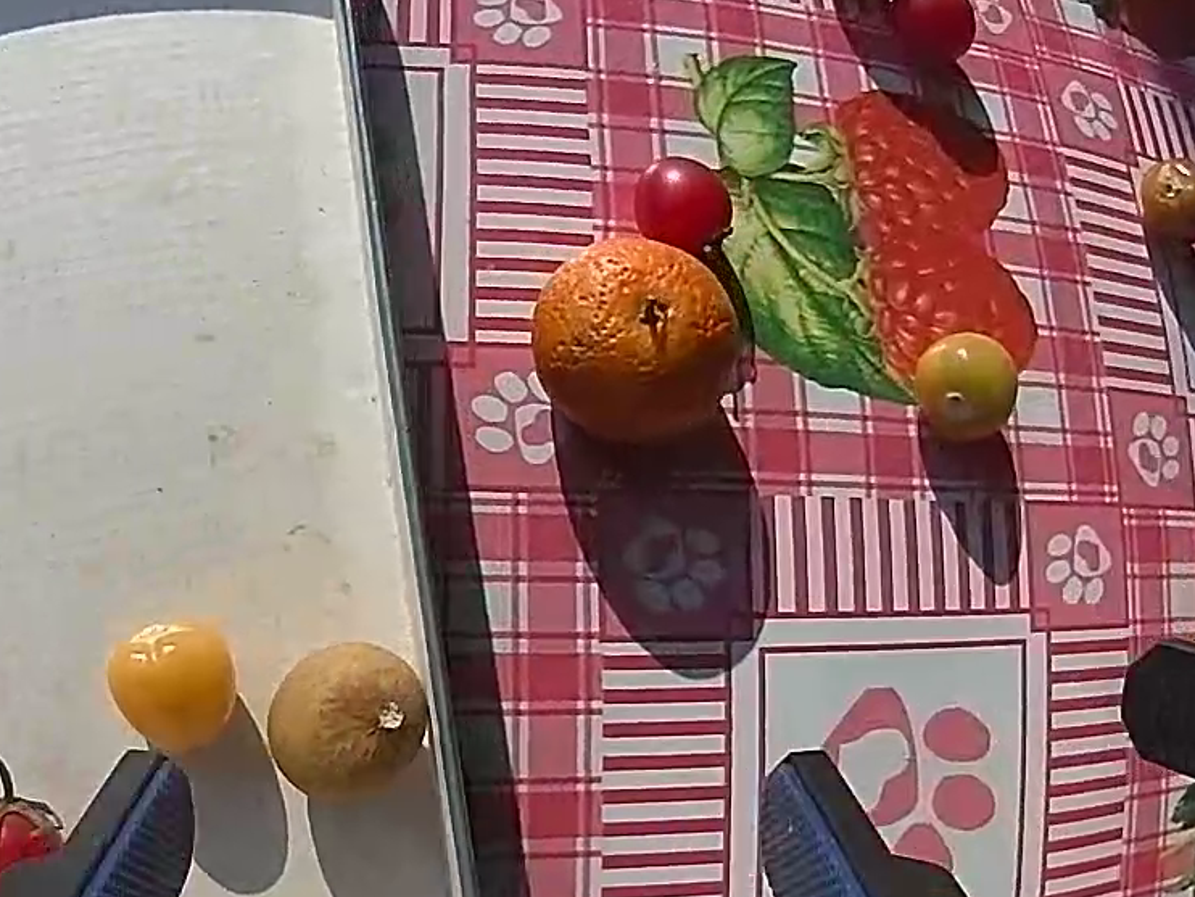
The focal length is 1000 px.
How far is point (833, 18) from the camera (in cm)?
21.1
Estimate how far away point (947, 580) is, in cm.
19.1
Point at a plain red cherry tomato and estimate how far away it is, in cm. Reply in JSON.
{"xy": [685, 206], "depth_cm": 18.2}
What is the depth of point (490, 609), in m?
0.182
